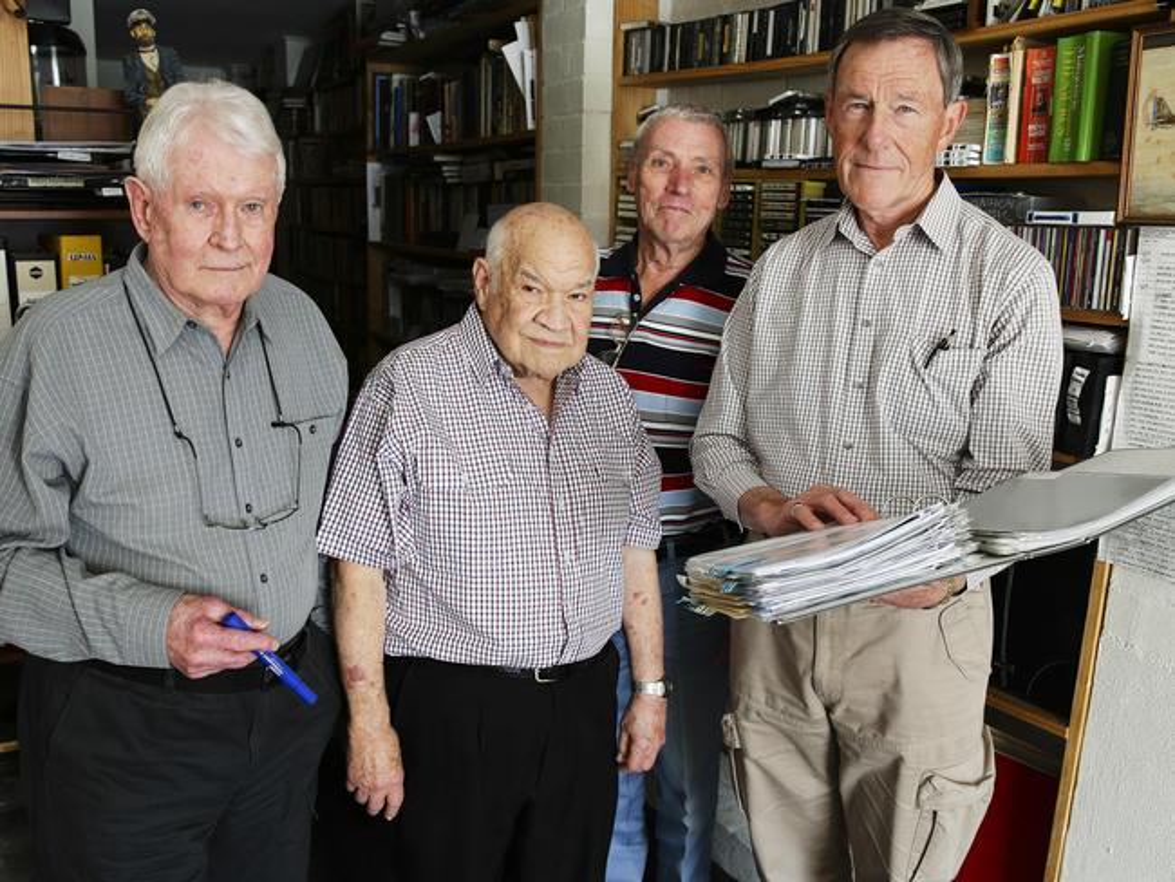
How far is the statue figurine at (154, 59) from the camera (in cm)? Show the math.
Opposite edges: (135, 9), (139, 123)
Real size ≈ 29.7 cm
Size in the image = √((139 - 135)² + (123 - 9)²) = 114 px
Focal length ≈ 1090 px
Depth = focal length × real size / size in the image = 1090 × 29.7 / 114 = 284.0 cm
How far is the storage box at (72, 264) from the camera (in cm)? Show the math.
Opposite edges: (47, 246), (103, 246)
Real size ≈ 14.5 cm
Size in the image = 103 - 47 = 56 px
Depth = focal length × real size / size in the image = 1090 × 14.5 / 56 = 282.2 cm
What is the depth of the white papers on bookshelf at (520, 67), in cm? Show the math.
Opposite edges: (515, 21), (530, 129)
Real size ≈ 38.3 cm
Size in the image = √((530 - 515)² + (129 - 21)²) = 109 px
Depth = focal length × real size / size in the image = 1090 × 38.3 / 109 = 383.0 cm
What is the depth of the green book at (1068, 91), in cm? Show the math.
Opposite edges: (1071, 35), (1060, 163)
Real size ≈ 24.4 cm
Size in the image = √((1071 - 1060)² + (163 - 35)²) = 128 px
Depth = focal length × real size / size in the image = 1090 × 24.4 / 128 = 207.8 cm
